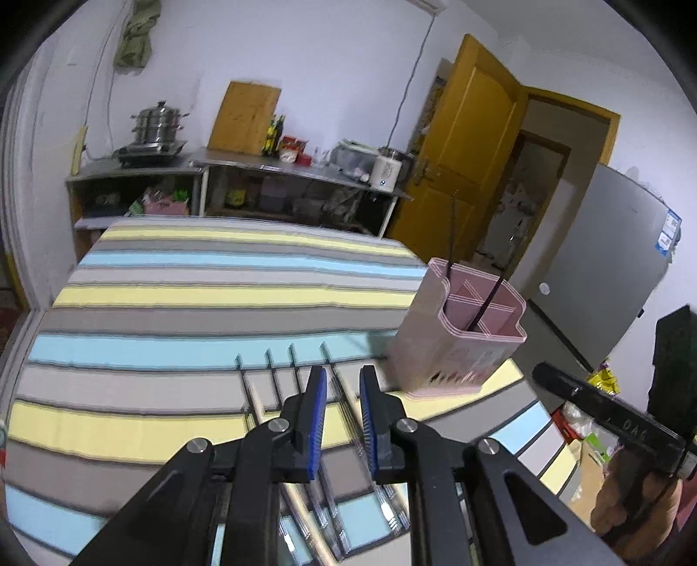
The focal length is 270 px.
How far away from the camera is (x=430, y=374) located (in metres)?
0.29

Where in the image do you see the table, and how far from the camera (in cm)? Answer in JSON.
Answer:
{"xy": [196, 301], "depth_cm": 32.9}

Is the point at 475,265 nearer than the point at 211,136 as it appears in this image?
No

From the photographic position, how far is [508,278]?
2.77 m

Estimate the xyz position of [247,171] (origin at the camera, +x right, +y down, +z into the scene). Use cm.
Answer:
(-55.6, -75.6, 131.5)

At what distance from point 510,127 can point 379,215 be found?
1305 millimetres

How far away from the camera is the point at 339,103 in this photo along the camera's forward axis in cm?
132.2

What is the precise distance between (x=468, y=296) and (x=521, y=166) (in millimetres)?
3773

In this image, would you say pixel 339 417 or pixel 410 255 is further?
pixel 410 255

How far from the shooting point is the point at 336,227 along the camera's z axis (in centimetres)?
159.2

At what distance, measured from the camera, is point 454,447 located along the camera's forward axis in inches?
2.69

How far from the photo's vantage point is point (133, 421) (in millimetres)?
174

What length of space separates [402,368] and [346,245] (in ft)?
1.23

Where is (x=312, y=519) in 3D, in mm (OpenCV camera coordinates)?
(-27, 179, 168)

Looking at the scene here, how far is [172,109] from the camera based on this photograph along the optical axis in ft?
2.66

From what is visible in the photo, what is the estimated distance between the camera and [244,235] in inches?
20.43

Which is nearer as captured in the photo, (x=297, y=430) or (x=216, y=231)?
(x=297, y=430)

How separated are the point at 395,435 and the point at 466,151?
1904 mm
